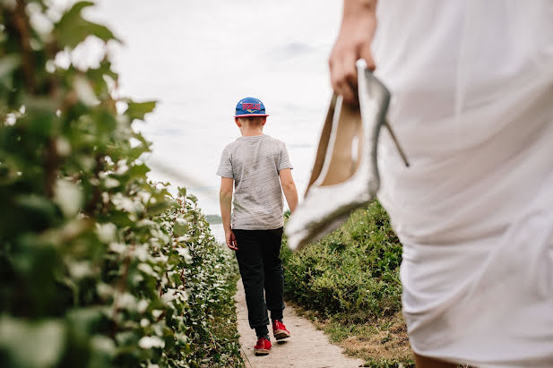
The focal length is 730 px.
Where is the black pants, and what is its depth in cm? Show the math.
Position in the image: (261, 275)
Edges: (257, 230), (265, 335)
Size in pixels = √((265 − 257)² + (335 − 230)²) = 105 px
True size ≈ 56.2 cm
Depth = focal length × true size / size in pixels = 730 × 56.2 / 105 = 390.7 cm
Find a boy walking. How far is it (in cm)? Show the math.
Position in the image: (256, 216)
Edges: (249, 98), (265, 354)
Size in pixels = √((265 − 249)² + (354 − 98)²) = 256 px
True size ≈ 138.3 cm
Depth = focal length × true size / size in pixels = 730 × 138.3 / 256 = 394.4 cm
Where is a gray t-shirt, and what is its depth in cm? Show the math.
Position in the image: (255, 181)
Edges: (253, 136), (258, 229)
Size in pixels = √((258 − 253)² + (229 − 136)²) = 93 px
True size ≈ 50.2 cm
Depth = focal length × true size / size in pixels = 730 × 50.2 / 93 = 394.0 cm
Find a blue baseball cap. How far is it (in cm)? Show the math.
Position in the image: (250, 107)
Edges: (237, 107), (264, 107)
Size in pixels = 264 − 237 = 27 px
True size ≈ 15.2 cm
Depth = focal length × true size / size in pixels = 730 × 15.2 / 27 = 411.0 cm
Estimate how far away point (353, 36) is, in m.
2.271
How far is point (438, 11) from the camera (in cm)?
221.1
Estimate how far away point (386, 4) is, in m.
2.289
